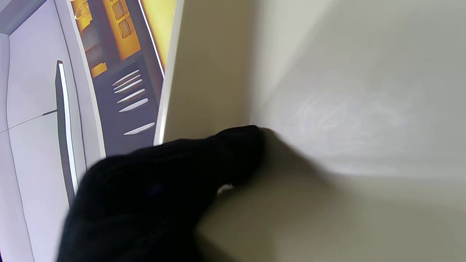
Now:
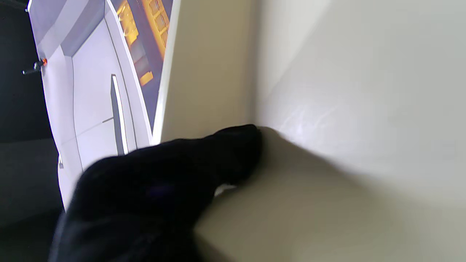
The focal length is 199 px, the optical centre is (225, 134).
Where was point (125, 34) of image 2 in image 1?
[76, 17]
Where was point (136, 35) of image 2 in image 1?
[90, 20]
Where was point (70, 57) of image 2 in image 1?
[7, 35]
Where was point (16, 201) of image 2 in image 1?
out of view
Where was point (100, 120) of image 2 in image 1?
[41, 112]
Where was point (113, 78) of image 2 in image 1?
[59, 65]
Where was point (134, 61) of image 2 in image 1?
[86, 49]
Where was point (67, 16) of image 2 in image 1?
out of view
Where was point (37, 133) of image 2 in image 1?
out of view
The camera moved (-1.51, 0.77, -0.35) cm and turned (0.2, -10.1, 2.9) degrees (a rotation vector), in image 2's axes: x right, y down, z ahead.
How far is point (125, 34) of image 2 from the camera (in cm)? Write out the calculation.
Match in image 1: (76, 17)
Lens distortion: small
Without the rotation = (76, 17) rotated by (-0.2, 10.1, -2.9) degrees = (120, 36)
Disparity in x = 120 − 125 = -5 px, too small to triangulate
Depth ≈ 59.0 cm
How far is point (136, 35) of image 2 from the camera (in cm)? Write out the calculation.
Match in image 1: (90, 20)
Lens distortion: small
Without the rotation = (90, 20) rotated by (-0.2, 10.1, -2.9) degrees = (132, 37)
Disparity in x = 132 − 136 = -4 px, too small to triangulate
Depth ≈ 57.2 cm
